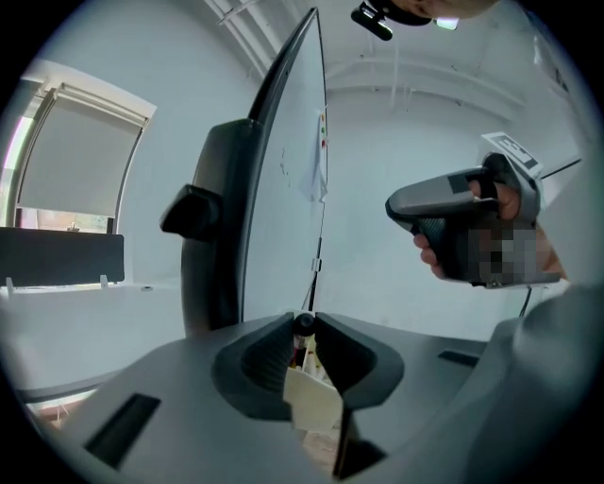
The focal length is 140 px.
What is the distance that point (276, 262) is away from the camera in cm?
17.9

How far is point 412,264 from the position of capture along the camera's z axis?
1287mm

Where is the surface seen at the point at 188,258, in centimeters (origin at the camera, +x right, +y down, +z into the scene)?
(-6.0, 0.9, 6.3)

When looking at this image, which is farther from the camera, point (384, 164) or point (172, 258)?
point (384, 164)

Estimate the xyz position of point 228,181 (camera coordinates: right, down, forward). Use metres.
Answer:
(-0.036, -0.030, 0.063)

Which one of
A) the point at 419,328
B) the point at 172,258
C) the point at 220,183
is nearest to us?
the point at 220,183

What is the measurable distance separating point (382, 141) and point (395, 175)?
49.7 cm

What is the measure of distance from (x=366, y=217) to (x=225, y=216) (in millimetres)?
1616

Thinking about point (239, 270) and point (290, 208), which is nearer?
point (239, 270)

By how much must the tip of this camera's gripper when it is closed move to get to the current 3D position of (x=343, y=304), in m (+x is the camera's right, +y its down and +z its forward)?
(0.457, 0.673, 1.423)

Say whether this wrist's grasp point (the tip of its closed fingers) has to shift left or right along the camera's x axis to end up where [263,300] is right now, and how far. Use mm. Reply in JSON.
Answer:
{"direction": "left", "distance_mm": 52}

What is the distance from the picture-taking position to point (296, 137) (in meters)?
0.17

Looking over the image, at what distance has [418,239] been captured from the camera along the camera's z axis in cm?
12.5

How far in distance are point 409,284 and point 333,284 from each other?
839 millimetres

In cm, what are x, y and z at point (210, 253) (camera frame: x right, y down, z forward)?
(-4.4, 0.6, 6.2)

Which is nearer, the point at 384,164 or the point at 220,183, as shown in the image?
the point at 220,183

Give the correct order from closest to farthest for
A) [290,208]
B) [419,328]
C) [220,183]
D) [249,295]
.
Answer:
[220,183], [249,295], [290,208], [419,328]

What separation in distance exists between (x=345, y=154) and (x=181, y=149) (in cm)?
167.8

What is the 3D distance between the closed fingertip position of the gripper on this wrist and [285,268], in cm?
12.8

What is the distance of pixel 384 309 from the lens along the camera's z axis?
137.0 centimetres

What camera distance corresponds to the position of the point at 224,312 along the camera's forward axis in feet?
0.22

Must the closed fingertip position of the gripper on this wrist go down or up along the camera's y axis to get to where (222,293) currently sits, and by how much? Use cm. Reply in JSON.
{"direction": "up", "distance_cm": 2.7}

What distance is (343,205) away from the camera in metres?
1.57

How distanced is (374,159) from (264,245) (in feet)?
6.12

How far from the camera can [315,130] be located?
320 millimetres

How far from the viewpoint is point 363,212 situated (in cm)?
148.9

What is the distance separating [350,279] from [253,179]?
161.7cm
